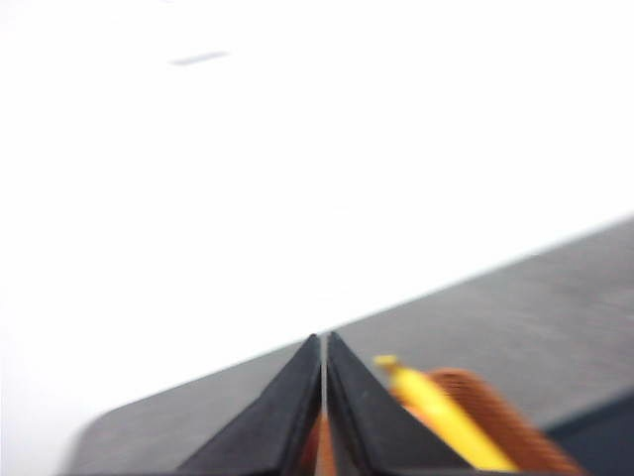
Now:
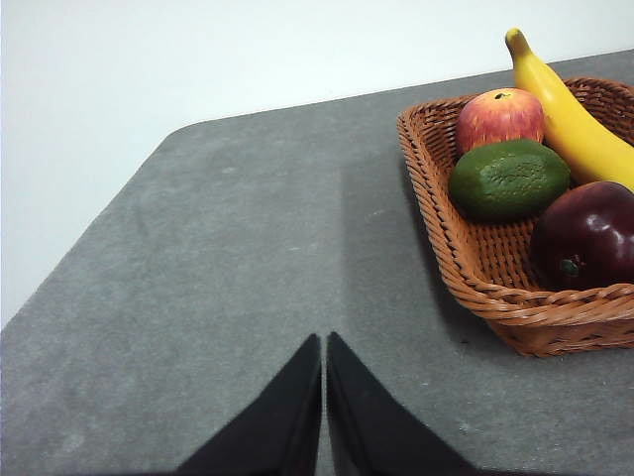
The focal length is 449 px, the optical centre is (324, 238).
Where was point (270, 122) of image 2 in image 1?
[173, 407]
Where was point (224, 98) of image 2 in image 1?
[121, 388]
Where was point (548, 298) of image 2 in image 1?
out of view
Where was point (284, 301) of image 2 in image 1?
out of view
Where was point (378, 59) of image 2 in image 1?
[267, 324]
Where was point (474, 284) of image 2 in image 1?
out of view
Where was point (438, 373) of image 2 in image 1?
out of view
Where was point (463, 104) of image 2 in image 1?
hidden
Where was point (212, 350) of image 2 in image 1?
out of view
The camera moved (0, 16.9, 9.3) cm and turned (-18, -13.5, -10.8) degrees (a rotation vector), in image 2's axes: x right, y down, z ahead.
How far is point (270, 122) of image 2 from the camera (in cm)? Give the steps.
Same point in image 1: (173, 407)
Lens distortion: small
With the camera's turn undone = (173, 407) rotated by (18, 13.5, 10.8) degrees = (276, 236)
Disparity in y = 236 - 122 = 114 px
Pixels from centre = 236 - 238 = -2 px
Depth = (focal length · move down - pixels from centre · move ahead) / disparity = (449 · 16.9 - (-2) · 9.3) / 114 = (7588.1 - (-18.6)) / 114 = 7606.7 / 114 = 66.7 cm
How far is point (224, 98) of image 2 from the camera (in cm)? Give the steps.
Same point in image 1: (121, 388)
Lens distortion: small
With the camera's turn undone = (121, 388) rotated by (18, 13.5, 10.8) degrees = (235, 210)
Disparity in y = 210 - 98 = 112 px
Pixels from centre = 210 - 238 = -28 px
Depth = (focal length · move down - pixels from centre · move ahead) / disparity = (449 · 16.9 - (-28) · 9.3) / 112 = (7588.1 - (-260.4)) / 112 = 7848.5 / 112 = 70.1 cm
